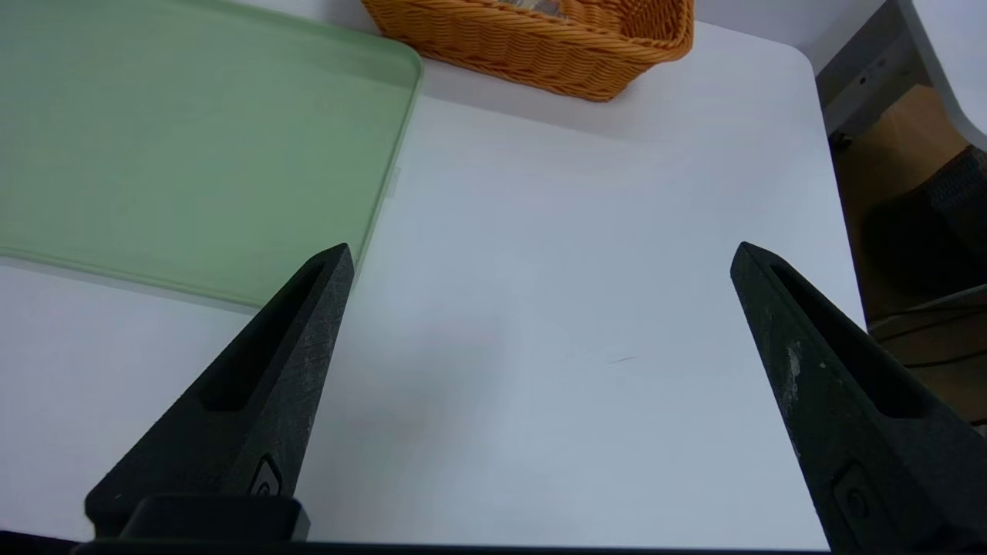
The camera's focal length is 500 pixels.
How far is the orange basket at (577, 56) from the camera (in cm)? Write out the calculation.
Actual size ≈ 22.7 cm
Edges: (418, 50), (688, 50)
Apparent size = 688 − 418 = 270 px
Distance from the camera = focal length × actual size ÷ apparent size = 500 × 22.7 ÷ 270 = 42.0 cm
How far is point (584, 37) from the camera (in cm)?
36.9
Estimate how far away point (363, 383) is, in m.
0.32
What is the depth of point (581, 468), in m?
0.32
